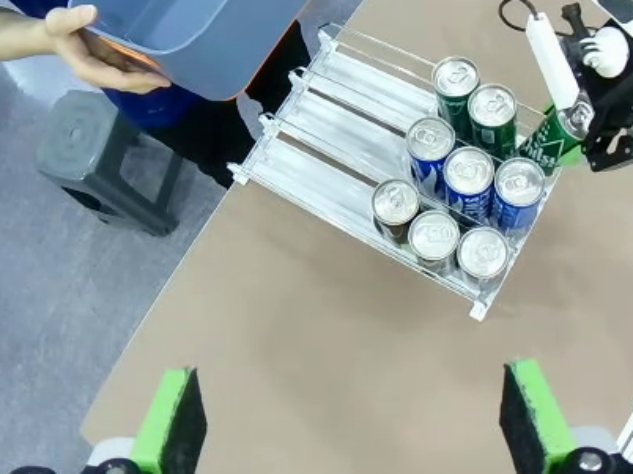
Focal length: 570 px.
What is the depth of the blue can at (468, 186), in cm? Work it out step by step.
Actual size ~ 4.6 cm
Opposite edges: (446, 186), (492, 186)
Size in the image = 492 - 446 = 46 px
Distance from the camera = focal length * actual size / size in the image = 570 * 4.6 / 46 = 57.0 cm
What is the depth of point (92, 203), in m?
1.70
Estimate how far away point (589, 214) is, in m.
0.66
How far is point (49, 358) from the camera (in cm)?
169.3
